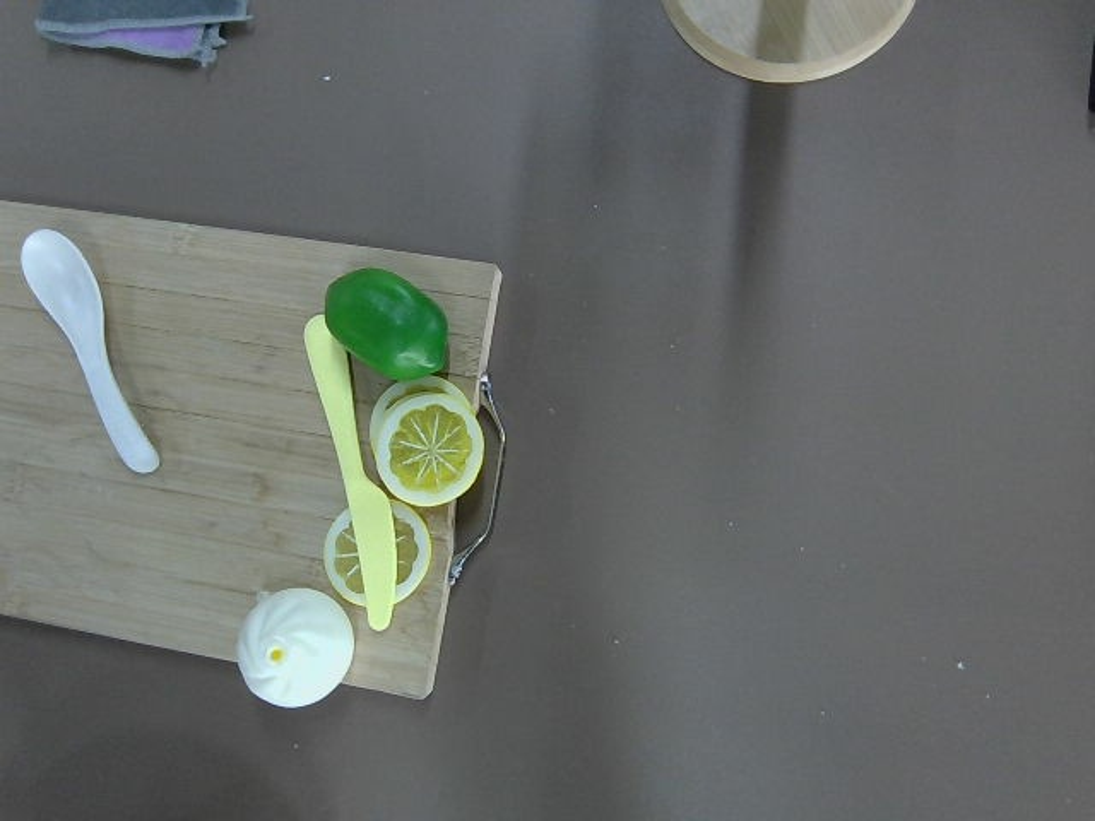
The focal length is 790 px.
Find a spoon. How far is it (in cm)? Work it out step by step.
Location: (59, 274)
Endpoints: (35, 231), (158, 462)
Size in the image = √((158 − 35)² + (462 − 231)²) = 262 px
Physical size ≈ 14.8 cm
Depth = focal length × physical size / size in the image = 790 × 14.8 / 262 = 44.6 cm
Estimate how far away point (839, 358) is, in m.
0.428
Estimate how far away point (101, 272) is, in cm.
46.1
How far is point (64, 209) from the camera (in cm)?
46.8
